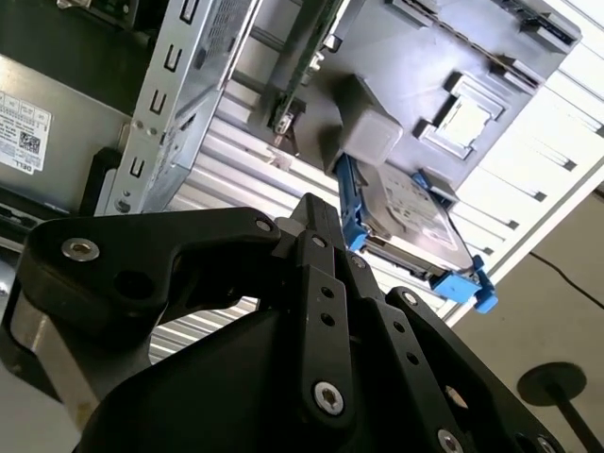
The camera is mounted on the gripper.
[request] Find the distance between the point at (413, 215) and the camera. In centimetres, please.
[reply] 28.8 cm.
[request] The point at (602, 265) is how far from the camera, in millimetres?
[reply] 1414 mm.
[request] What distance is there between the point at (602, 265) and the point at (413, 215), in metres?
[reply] 1.560 m.
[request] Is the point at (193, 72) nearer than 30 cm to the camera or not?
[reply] Yes.
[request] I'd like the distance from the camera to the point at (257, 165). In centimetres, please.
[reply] 37.7 cm.
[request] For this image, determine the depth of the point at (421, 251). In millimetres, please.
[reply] 249 mm.
